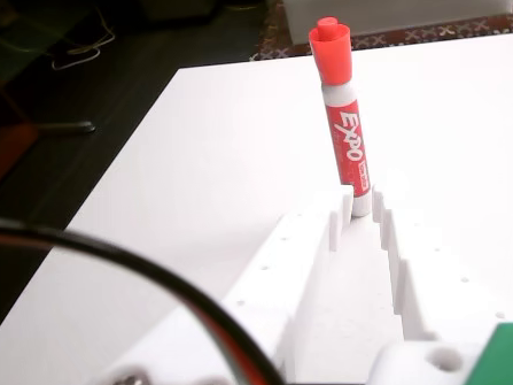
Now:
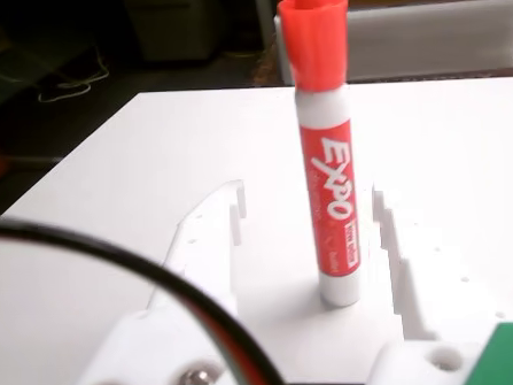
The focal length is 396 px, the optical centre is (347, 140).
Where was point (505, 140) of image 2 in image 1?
[478, 93]
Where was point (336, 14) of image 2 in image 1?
[345, 41]
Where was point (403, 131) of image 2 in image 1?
[399, 91]
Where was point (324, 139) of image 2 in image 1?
[341, 112]
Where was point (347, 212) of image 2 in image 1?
[358, 156]
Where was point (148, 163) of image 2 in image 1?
[204, 129]
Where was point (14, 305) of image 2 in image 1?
[136, 233]
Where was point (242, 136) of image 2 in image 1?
[272, 102]
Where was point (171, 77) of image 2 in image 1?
[176, 36]
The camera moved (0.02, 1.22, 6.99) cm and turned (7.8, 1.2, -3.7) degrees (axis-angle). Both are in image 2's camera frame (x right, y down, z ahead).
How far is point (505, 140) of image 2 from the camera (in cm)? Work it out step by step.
Same point in image 1: (478, 93)
Lens distortion: small
Without the rotation = (478, 93) rotated by (-7.8, -1.2, 3.7) degrees = (469, 155)
Disparity in x = 469 − 505 = -36 px
Pixels from centre = 469 − 347 = 122 px
Depth = (focal length × move right − pixels from centre × move ahead) / disparity = (396 × 0.02 − 122 × 6.99) / (-36) = (7.92 − 852.78) / (-36) = -844.86 / (-36) = 23.5 cm
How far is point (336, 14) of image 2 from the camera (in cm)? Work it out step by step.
Same point in image 1: (345, 41)
Lens distortion: small
Without the rotation = (345, 41) rotated by (-7.8, -1.2, 3.7) degrees = (341, 96)
Disparity in y = 96 − 14 = 82 px
Pixels from centre = 96 − 140 = -44 px
Depth = (focal length × move down − pixels from centre × move ahead) / disparity = (396 × 1.22 − (-44) × 6.99) / 82 = (483.12 − (-307.56)) / 82 = 790.68 / 82 = 9.6 cm
